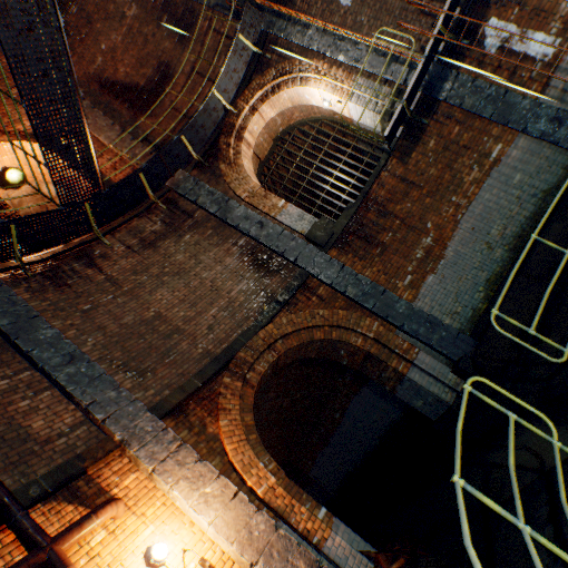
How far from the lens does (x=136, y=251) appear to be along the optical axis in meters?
9.46

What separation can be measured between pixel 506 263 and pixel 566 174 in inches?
93.1

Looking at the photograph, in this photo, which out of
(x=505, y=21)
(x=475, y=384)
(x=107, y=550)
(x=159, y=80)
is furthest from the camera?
(x=159, y=80)

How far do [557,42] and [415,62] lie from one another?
2.93 m

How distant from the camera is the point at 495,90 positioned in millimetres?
7938

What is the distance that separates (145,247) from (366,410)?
7874 mm

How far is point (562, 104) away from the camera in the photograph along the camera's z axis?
296 inches

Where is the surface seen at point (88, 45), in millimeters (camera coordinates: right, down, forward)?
(-6009, -7405, 11309)

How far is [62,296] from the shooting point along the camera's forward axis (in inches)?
314

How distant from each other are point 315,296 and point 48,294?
19.3ft

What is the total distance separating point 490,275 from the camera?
8311 mm

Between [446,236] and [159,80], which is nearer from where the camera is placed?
[446,236]

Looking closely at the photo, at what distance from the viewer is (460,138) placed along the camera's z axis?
863 cm

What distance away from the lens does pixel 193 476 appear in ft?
18.0

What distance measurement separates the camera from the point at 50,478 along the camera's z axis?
191 inches

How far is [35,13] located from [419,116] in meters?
8.20

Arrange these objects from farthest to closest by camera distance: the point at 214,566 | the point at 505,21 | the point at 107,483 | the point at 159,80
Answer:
the point at 159,80
the point at 505,21
the point at 107,483
the point at 214,566

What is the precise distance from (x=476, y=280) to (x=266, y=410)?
25.9 feet

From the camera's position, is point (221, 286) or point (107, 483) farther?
point (221, 286)

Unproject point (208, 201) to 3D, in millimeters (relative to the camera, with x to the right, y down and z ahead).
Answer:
(-2095, -2357, 10197)

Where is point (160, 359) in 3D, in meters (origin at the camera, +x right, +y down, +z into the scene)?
(-2.45, 1.51, 7.35)

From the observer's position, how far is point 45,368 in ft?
20.4

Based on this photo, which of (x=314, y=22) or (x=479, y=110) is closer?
(x=479, y=110)
